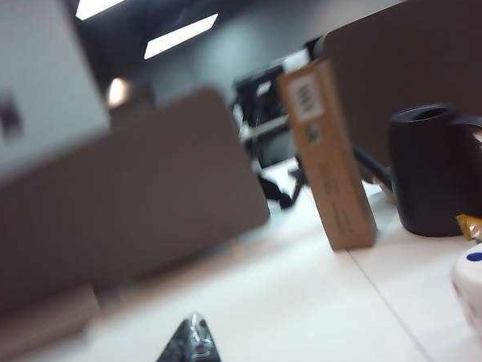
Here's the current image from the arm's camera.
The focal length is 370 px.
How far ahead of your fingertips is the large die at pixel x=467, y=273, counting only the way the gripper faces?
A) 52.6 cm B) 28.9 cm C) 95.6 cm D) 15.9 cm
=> D
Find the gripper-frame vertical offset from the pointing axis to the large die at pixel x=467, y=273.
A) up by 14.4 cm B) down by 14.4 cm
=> B
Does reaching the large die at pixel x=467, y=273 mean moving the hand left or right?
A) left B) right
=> B
